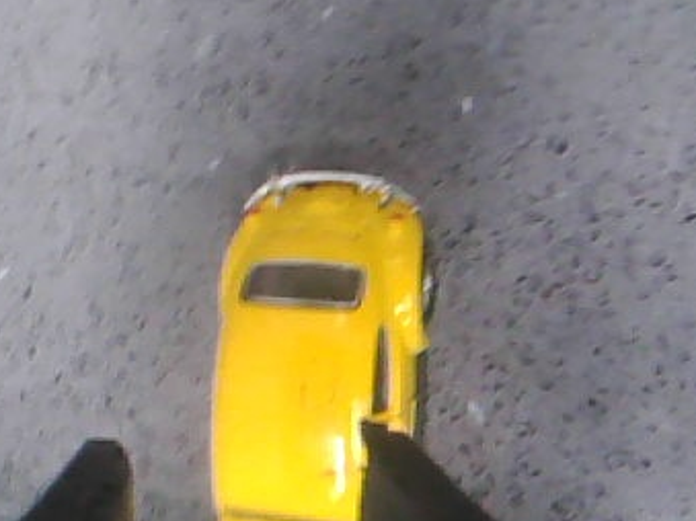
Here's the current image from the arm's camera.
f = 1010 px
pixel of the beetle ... x=306, y=415
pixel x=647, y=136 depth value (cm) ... 22.0
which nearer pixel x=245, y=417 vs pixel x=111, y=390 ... pixel x=245, y=417
